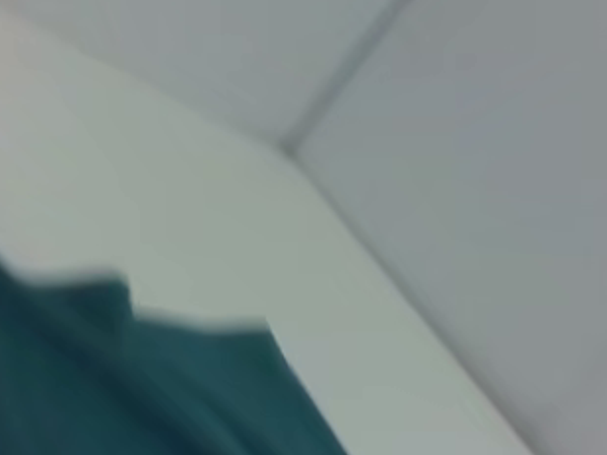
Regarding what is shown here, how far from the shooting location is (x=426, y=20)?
1.161 m

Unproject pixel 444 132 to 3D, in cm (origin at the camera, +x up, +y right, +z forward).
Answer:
(8.6, 12.7, 111.8)

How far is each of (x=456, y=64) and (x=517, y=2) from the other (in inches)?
2.91

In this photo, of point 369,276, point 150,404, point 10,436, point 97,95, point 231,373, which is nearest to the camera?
point 10,436

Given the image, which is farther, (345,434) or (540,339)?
(540,339)

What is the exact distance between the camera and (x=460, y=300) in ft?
3.503

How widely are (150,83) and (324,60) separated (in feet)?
0.614

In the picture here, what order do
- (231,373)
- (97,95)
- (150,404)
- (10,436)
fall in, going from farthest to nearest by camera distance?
1. (97,95)
2. (231,373)
3. (150,404)
4. (10,436)

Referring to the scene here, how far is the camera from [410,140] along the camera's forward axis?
113.7cm

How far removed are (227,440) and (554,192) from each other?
1.736ft

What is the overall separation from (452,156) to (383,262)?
0.115 m

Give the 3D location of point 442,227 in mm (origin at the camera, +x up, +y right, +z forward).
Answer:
(0, 124, 1096)

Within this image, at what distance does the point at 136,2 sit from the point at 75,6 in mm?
56

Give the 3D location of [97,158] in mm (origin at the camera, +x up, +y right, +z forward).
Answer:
(48, -142, 821)

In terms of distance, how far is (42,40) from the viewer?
954 millimetres

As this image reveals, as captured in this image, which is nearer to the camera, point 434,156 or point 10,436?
point 10,436

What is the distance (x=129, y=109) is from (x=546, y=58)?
1.207 feet

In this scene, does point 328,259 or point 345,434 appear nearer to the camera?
point 345,434

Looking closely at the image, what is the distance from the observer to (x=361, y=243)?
3.750 ft

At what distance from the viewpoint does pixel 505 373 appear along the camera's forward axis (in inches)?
40.32

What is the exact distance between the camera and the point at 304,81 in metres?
1.173

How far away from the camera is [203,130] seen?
3.513 ft

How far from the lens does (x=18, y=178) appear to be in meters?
0.701
